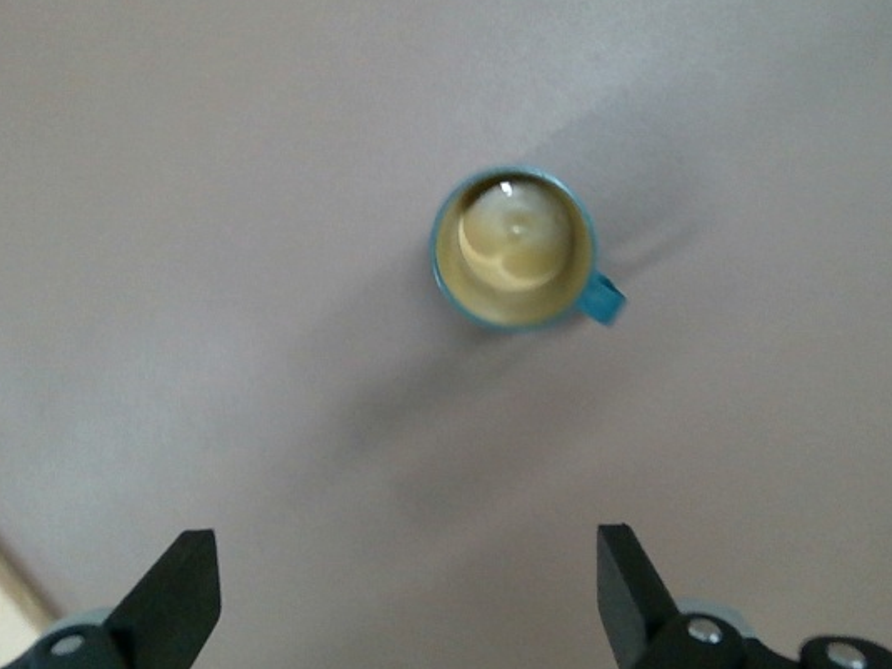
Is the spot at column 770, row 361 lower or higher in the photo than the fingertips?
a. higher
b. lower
a
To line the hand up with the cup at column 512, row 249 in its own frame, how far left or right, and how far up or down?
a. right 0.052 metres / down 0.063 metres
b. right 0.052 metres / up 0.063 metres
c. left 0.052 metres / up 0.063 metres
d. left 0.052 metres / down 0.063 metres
b
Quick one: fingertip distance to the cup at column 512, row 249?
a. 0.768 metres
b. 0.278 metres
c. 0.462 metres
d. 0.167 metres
b
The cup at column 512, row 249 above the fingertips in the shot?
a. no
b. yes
b
